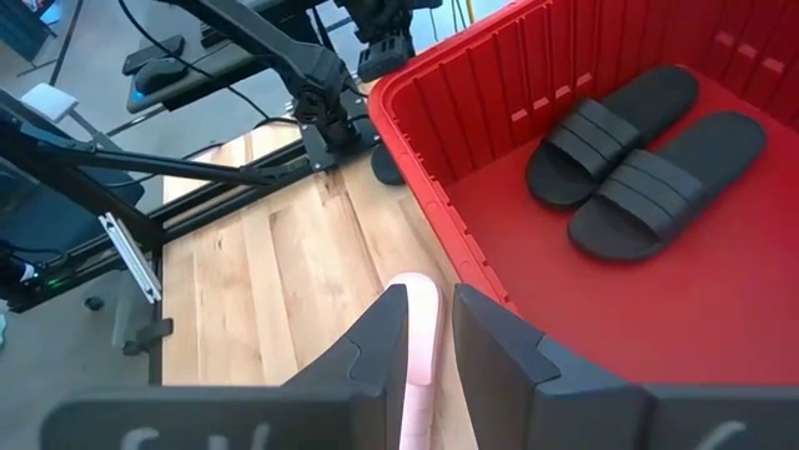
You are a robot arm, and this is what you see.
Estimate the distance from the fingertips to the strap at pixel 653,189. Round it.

~41cm.

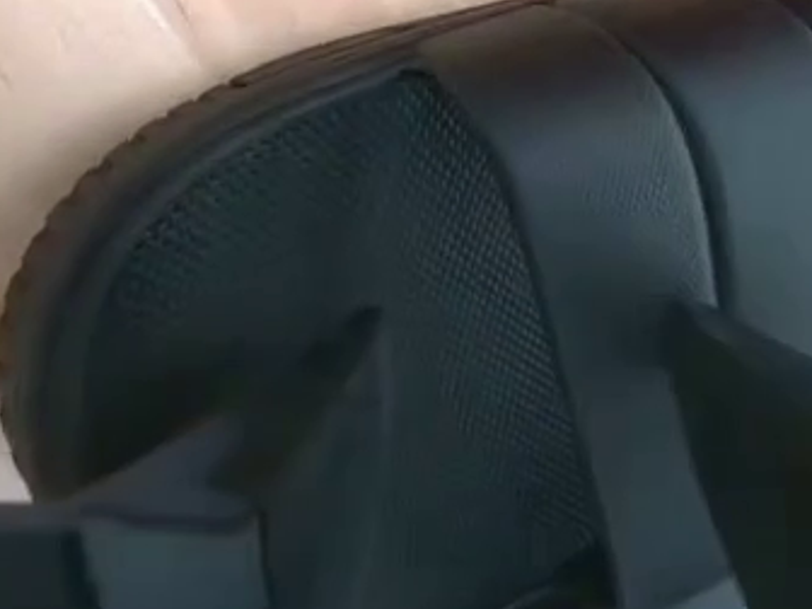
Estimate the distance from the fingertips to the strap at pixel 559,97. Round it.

~3cm.

